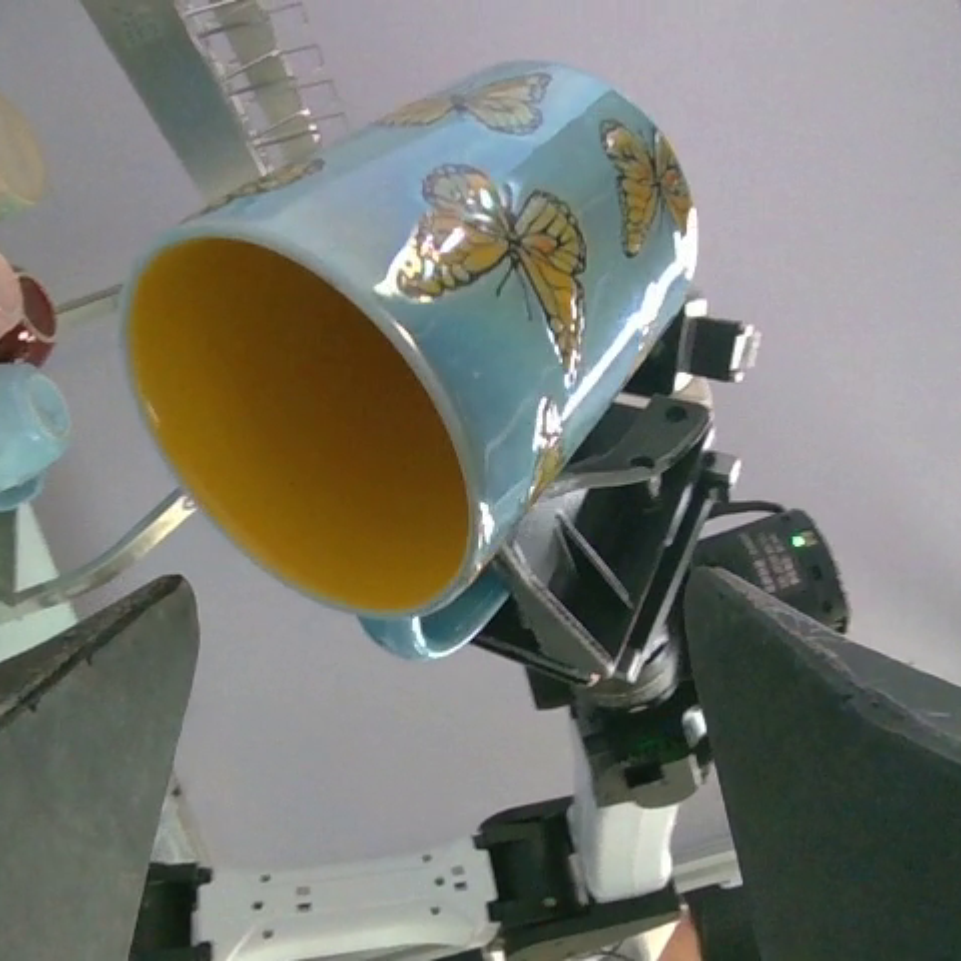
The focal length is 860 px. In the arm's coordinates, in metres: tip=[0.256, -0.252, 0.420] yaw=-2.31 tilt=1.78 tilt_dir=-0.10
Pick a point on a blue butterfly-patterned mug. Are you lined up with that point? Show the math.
Blue butterfly-patterned mug: at (397, 315)
Spot straight below the gripper: (437, 586)
Offset right in the image ~ -0.046 m
Offset up in the image ~ -0.008 m, after correcting for the viewing angle (in raw pixels, the point is above the landing spot)
Image right, in the arm's axes = (cos(yaw), sin(yaw)) = (cos(-2.31), sin(-2.31)) = (-0.674, -0.739)
Image up, in the arm's axes = (-sin(yaw), cos(yaw)) = (0.739, -0.674)
Move = offset right * image right + offset up * image up = -0.046 * (-0.674, -0.739) + (-0.008) * (0.739, -0.674) = (0.025, 0.039) m
Goal = tip + move = (0.256, -0.252) + (0.025, 0.039) = (0.281, -0.213) m
Length of the move = sqrt(0.025**2 + 0.039**2) = 0.046 m
Lined up (within 0.02 m)? 0.046 >= 0.02, so no
